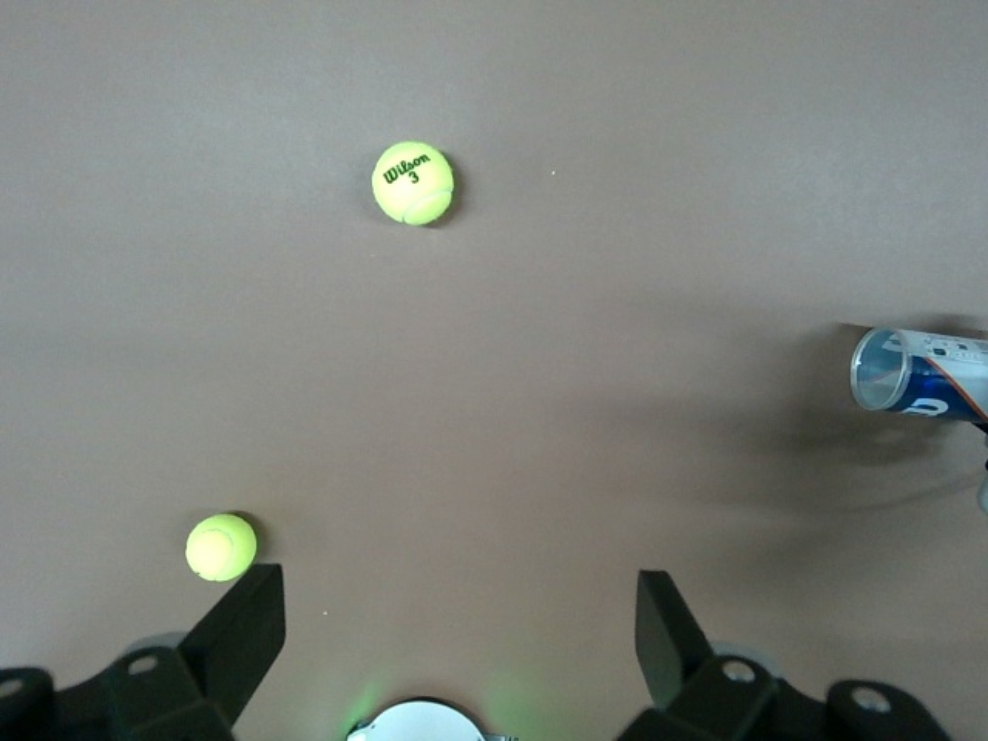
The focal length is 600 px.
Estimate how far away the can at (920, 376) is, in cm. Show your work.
Actual size ≈ 6.7 cm
Edges: (916, 414), (926, 334)
Size in the image = sqrt((926 - 916)^2 + (414 - 334)^2) = 81 px
Distance from the camera = focal length * actual size / size in the image = 600 * 6.7 / 81 = 49.6 cm
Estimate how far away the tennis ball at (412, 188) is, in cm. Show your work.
Actual size ≈ 6.6 cm
Edges: (412, 142), (412, 224)
Size in the image = 224 - 142 = 82 px
Distance from the camera = focal length * actual size / size in the image = 600 * 6.6 / 82 = 48.3 cm
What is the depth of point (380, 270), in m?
0.569
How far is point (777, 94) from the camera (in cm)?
51.2
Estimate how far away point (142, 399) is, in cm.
61.6
